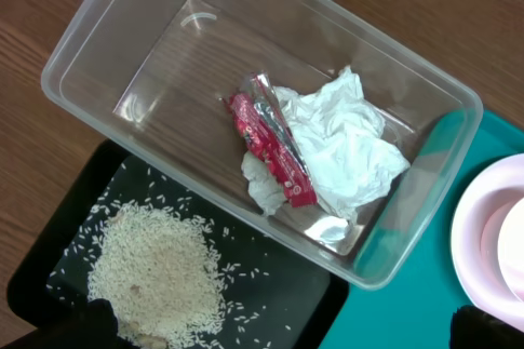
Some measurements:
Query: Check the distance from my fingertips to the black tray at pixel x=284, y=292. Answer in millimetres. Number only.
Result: 274
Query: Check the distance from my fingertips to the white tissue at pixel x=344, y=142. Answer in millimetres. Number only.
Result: 270
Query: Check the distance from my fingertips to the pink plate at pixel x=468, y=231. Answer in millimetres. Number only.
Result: 331
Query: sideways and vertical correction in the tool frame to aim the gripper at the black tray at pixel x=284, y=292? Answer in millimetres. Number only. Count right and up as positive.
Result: (-1, -176)
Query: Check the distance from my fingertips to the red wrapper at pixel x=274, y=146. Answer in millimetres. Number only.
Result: 241
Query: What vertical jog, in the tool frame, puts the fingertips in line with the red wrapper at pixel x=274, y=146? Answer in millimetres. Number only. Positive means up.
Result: -29
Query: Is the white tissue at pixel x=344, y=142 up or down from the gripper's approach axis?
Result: down
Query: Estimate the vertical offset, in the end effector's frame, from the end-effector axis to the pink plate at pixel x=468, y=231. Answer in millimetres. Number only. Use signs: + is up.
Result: -123
